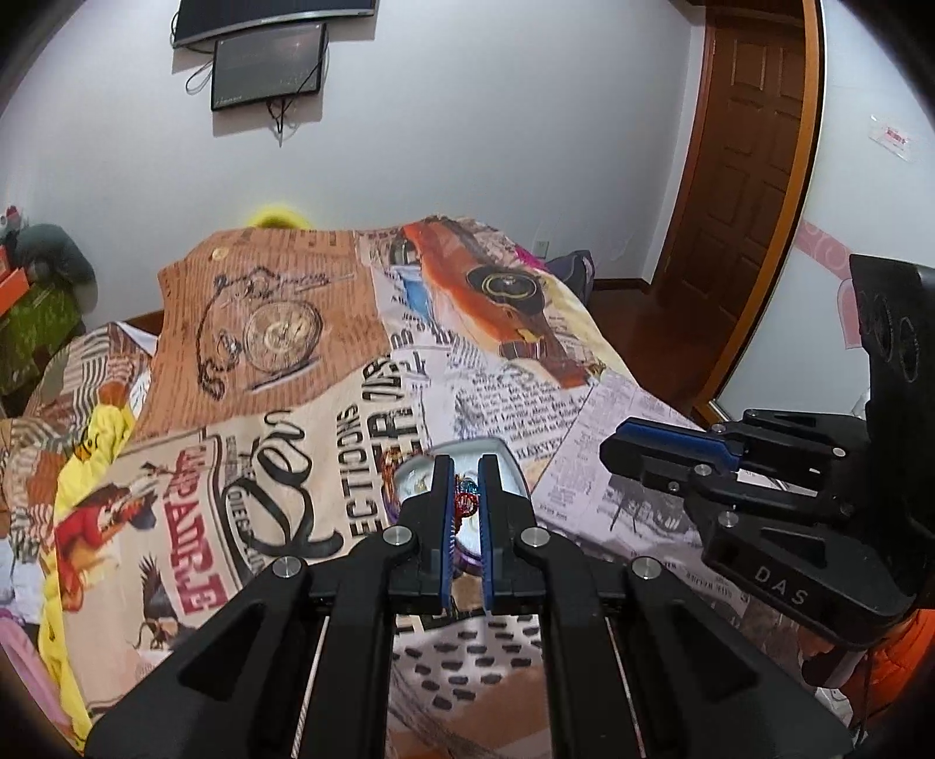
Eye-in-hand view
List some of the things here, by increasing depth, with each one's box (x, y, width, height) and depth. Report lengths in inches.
- yellow round object: [247, 206, 66, 23]; 44.1 in
- dark gray bag: [545, 250, 50, 55]; 60.2 in

